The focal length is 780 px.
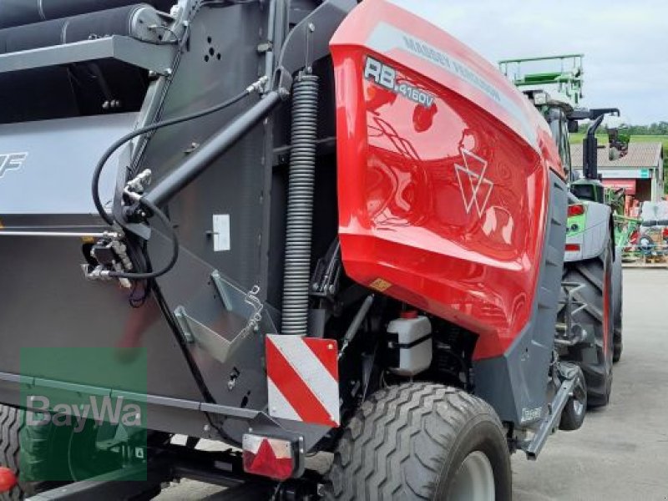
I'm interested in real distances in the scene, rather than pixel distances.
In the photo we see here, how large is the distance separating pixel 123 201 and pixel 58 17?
100 cm

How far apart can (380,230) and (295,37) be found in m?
0.71

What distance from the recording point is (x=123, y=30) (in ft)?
7.47

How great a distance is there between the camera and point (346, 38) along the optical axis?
2471 mm

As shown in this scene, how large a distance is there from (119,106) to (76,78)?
0.61 ft

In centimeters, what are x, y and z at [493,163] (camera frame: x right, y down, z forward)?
(65, -35, 315)

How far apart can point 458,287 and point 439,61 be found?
0.83 m

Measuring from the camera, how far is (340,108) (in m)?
2.46

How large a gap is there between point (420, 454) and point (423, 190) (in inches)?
35.4

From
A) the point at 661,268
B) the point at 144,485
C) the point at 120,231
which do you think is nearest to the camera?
the point at 120,231

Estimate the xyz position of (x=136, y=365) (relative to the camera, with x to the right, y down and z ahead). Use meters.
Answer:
(-0.64, 0.37, 2.53)

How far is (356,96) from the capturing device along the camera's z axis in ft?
8.07

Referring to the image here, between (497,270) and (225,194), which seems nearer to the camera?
(225,194)

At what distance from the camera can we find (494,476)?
3057 millimetres

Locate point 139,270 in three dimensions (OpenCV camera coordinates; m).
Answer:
(-0.55, 0.06, 2.19)

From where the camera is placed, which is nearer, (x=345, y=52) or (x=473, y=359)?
(x=345, y=52)

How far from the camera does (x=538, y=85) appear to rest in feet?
20.6

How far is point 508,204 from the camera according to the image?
3.28 meters

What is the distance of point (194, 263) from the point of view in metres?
2.36

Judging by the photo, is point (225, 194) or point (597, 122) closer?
point (225, 194)

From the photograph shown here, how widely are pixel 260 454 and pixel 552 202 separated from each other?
6.71ft

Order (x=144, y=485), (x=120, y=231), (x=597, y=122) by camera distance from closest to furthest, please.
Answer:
(x=120, y=231) → (x=144, y=485) → (x=597, y=122)

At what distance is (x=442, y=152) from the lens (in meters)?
2.80
